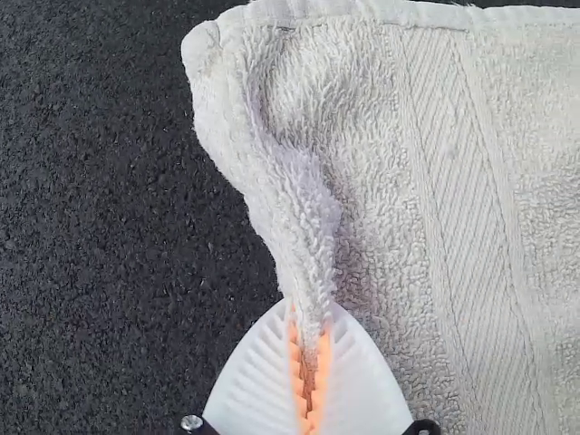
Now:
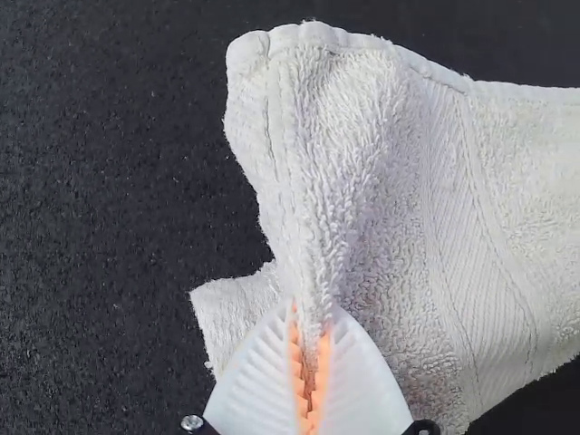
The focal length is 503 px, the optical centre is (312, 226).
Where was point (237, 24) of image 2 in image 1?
out of view
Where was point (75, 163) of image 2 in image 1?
out of view
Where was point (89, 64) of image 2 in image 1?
out of view
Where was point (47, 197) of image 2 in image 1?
out of view
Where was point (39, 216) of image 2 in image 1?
out of view
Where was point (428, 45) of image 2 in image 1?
out of view
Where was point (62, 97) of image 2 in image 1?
out of view
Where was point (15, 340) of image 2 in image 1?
out of view
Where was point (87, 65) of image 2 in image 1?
out of view
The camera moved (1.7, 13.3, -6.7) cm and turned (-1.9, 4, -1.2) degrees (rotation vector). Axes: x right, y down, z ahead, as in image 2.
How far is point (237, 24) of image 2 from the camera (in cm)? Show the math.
Match in image 1: out of view, so can't triangulate
Depth by eye ≈ 17.1 cm
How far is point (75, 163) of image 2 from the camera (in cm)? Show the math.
Match in image 1: out of view, so can't triangulate
Depth by eye ≈ 15.3 cm
